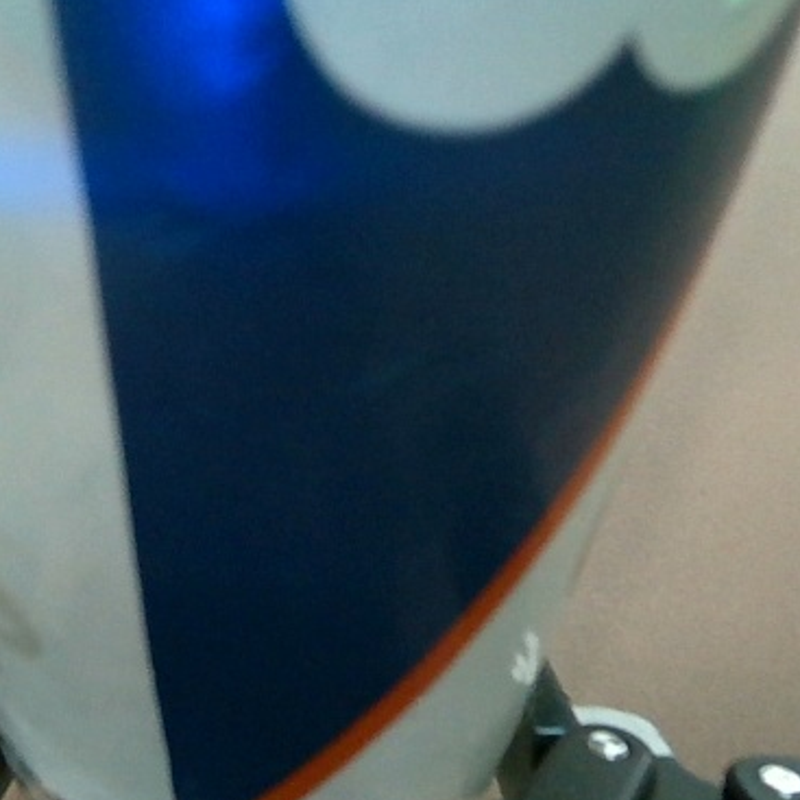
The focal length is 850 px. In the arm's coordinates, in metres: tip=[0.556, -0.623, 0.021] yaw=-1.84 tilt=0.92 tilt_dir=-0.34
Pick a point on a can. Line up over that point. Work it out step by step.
Can: at (334, 299)
Where the gripper would land: (265, 673)
Gap right in the picture ≈ 0.004 m
Gap up in the picture ≈ -0.015 m, after correcting for the viewing angle (in raw pixels, the point is above the landing spot)
Picture right, in the arm's axes = (cos(yaw), sin(yaw)) = (cos(-1.84), sin(-1.84)) = (-0.266, -0.964)
Picture up, in the arm's axes = (-sin(yaw), cos(yaw)) = (0.964, -0.266)
Move = gap right · picture right + gap up · picture up = 0.004 · (-0.266, -0.964) + (-0.015) · (0.964, -0.266) = (-0.016, 0.000) m
Target = tip + move = (0.556, -0.623) + (-0.016, 0.000) = (0.540, -0.623) m
Length of the move = √((-0.016)² + 0.000²) = 0.016 m
Lined up already (within 0.02 m)? 0.016 < 0.02, so yes
